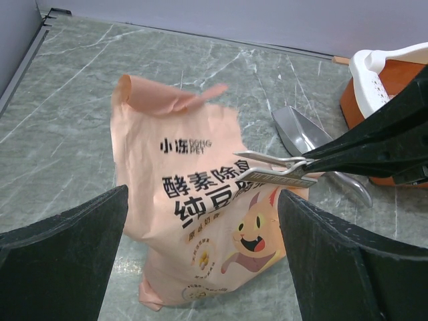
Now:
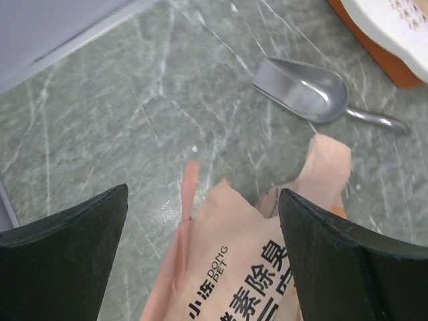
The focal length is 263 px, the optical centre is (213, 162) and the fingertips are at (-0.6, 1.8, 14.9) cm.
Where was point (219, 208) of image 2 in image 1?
[222, 121]
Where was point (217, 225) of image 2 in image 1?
[214, 128]
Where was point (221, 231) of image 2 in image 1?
[215, 134]
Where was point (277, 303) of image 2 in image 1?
[231, 190]
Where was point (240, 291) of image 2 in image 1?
[202, 173]
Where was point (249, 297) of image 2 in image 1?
[208, 180]
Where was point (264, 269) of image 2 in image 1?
[232, 169]
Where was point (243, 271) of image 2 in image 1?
[213, 165]
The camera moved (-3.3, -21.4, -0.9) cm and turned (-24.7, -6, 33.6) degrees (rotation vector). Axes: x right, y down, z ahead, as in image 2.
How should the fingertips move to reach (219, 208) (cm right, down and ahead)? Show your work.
Match in image 1: (222, 121)
Lens distortion: small
Corrected for the turn = (222, 121) rotated by (24.7, 6, -33.6) degrees = (187, -12)
Parallax in y = -12 − 208 = -220 px
Pixels from centre = -12 − 162 = -174 px
Depth = (focal length × move down − pixels from centre × move ahead) / parallax = (263 × (-21.4) − (-174) × (-0.9)) / (-220) = (-5628.2 − 156.6) / (-220) = -5784.8 / (-220) = 26.3 cm
Right of the camera = (x − centre x) × depth / focal length = (219 − 213) × 26.3 / 263 = 0.6 cm
Down from the camera = (y − centre y) × depth / focal length = (208 − 162) × 26.3 / 263 = 4.6 cm
From the fingertips = (right, down, depth) − fingertips = (0.6, 4.6, 26.3) − (-0.6, 1.8, 14.9) = (1.2, 2.8, 11.4) cm
If I closed now, would that point be between the fingertips? no
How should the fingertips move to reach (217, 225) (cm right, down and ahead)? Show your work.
Match in image 1: (214, 128)
Lens distortion: small
Corrected for the turn = (214, 128) rotated by (24.7, 6, -33.6) degrees = (184, 2)
Parallax in y = 2 − 225 = -223 px
Pixels from centre = 2 − 162 = -160 px
Depth = (focal length × move down − pixels from centre × move ahead) / parallax = (263 × (-21.4) − (-160) × (-0.9)) / (-223) = (-5628.2 − 144) / (-223) = -5772.2 / (-223) = 25.9 cm
Right of the camera = (x − centre x) × depth / focal length = (217 − 213) × 25.9 / 263 = 0.4 cm
Down from the camera = (y − centre y) × depth / focal length = (225 − 162) × 25.9 / 263 = 6.2 cm
From the fingertips = (right, down, depth) − fingertips = (0.4, 6.2, 25.9) − (-0.6, 1.8, 14.9) = (1.0, 4.4, 11.0) cm
If I closed now, would that point be between the fingertips? no
